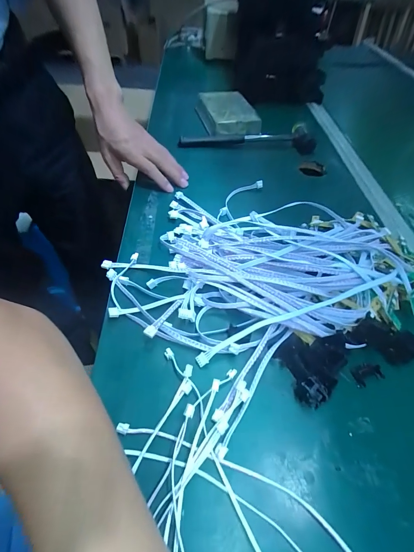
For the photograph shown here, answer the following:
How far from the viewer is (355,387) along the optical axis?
0.28m

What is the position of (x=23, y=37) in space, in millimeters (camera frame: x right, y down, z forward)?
(-281, -366, 421)

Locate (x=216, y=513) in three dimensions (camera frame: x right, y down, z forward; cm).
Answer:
(0.8, 18.3, 21.2)

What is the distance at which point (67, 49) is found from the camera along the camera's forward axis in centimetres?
43.2

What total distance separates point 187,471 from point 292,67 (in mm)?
809

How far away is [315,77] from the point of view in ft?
2.35

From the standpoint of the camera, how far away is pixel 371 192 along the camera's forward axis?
49.8 cm

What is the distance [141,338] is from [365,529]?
24.4 centimetres

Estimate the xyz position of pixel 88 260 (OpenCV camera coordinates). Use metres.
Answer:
(-0.289, -0.038, 0.671)

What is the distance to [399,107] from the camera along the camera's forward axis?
134.8cm

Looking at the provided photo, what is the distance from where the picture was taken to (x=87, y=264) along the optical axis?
2.250 ft

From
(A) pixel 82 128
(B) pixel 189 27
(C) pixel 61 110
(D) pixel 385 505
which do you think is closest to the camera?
(D) pixel 385 505

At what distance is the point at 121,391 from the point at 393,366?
0.913 feet

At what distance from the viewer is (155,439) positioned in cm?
23.7

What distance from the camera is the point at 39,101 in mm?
441

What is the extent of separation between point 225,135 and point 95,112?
259mm

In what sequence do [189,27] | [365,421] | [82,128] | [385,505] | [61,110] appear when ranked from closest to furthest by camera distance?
1. [385,505]
2. [365,421]
3. [61,110]
4. [82,128]
5. [189,27]

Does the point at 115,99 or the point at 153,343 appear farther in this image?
the point at 115,99

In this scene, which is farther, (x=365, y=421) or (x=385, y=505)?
(x=365, y=421)

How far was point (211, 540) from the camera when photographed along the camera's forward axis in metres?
0.20

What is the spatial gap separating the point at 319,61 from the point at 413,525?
35.68 inches

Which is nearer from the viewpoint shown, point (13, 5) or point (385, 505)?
point (385, 505)

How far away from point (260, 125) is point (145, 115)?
2.402ft
